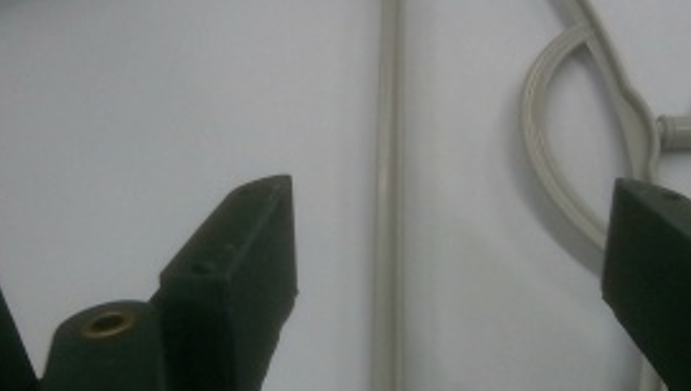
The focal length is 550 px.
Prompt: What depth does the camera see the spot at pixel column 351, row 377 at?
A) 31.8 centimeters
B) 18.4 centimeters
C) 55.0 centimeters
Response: B

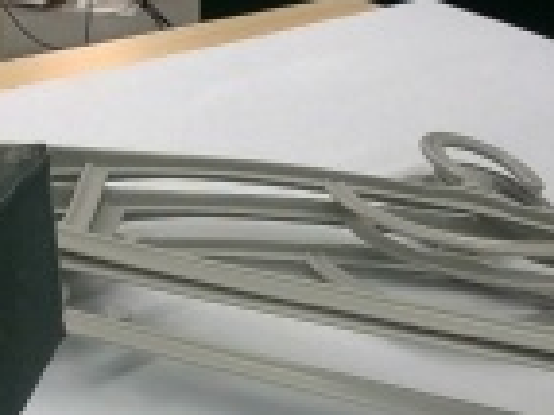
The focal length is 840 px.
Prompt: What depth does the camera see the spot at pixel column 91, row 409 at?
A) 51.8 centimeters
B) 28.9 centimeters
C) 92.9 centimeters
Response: B

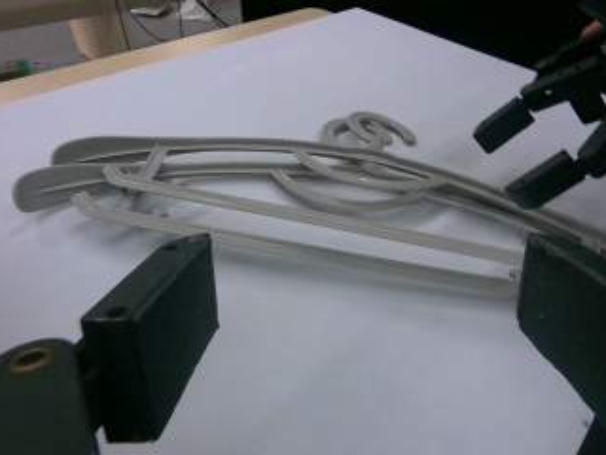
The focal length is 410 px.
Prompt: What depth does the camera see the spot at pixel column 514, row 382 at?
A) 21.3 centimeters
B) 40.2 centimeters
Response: A

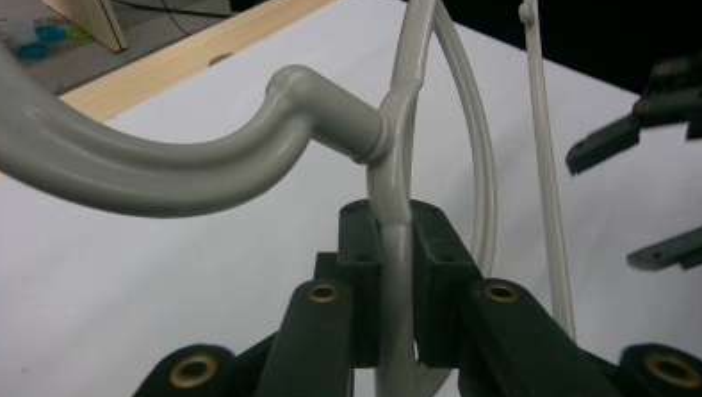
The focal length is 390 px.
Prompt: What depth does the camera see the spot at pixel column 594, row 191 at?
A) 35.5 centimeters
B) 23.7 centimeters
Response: A

